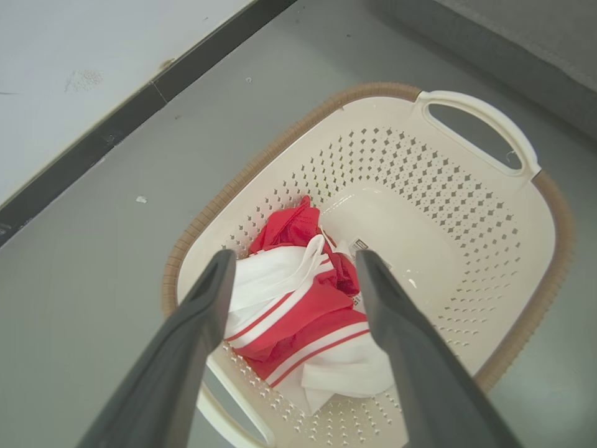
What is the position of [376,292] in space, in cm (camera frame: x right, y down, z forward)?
(2.2, 1.9, 8.5)

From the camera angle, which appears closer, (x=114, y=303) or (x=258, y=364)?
(x=258, y=364)

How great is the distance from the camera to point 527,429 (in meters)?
0.297

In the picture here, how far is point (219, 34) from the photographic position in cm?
45.5

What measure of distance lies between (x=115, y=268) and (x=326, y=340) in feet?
0.967

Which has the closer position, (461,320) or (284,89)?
(461,320)

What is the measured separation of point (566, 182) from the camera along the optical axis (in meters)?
0.370

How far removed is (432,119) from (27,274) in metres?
0.542

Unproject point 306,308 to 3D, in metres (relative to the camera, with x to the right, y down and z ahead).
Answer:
(0.007, 0.073, 0.266)

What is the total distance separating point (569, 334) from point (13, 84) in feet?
2.199

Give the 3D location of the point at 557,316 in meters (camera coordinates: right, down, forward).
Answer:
(0.287, 0.103, 0.326)

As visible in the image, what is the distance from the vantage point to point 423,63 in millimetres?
448

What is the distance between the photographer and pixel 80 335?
0.379 metres

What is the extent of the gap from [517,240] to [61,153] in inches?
21.71

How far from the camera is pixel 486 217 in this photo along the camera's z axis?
281 millimetres

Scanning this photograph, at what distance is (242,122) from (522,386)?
0.474 meters

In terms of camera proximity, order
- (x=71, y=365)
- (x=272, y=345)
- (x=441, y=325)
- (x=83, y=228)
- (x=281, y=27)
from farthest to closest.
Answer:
(x=281, y=27)
(x=83, y=228)
(x=71, y=365)
(x=441, y=325)
(x=272, y=345)

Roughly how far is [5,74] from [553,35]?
55.8 cm

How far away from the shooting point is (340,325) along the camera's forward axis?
11.17 inches

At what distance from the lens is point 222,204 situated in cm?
24.8

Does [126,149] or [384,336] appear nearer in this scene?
[384,336]

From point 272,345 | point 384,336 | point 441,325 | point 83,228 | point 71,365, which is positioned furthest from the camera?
point 83,228

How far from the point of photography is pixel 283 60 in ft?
1.576
